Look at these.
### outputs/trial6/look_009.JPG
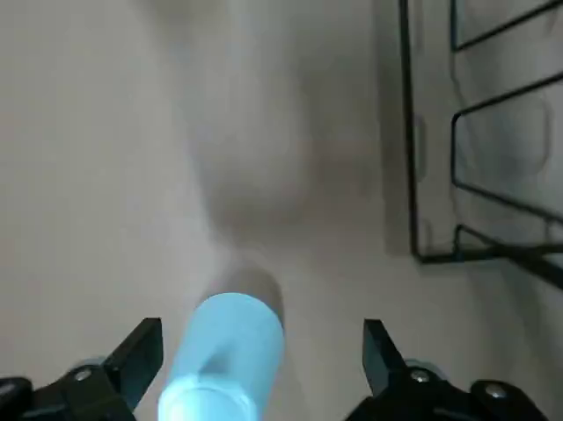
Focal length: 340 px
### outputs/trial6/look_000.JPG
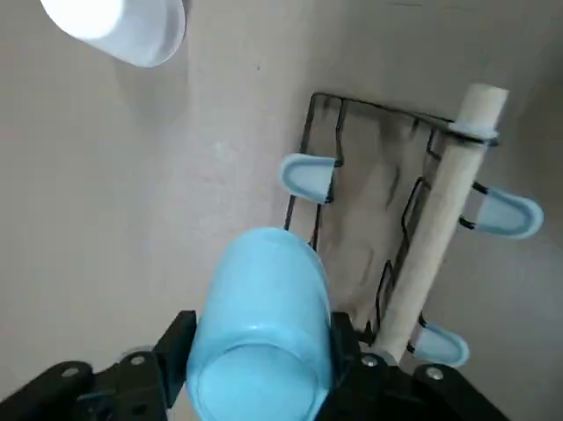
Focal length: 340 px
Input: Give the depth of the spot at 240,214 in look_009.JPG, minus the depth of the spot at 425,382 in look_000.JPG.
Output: 14.8 centimetres
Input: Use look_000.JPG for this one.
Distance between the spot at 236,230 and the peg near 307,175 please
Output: 19.4 centimetres
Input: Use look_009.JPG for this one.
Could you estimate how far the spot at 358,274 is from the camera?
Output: 24.6 centimetres
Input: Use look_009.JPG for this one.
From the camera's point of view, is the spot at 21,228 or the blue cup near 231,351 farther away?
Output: the spot at 21,228
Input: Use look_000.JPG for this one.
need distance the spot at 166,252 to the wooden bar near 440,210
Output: 28.9 centimetres
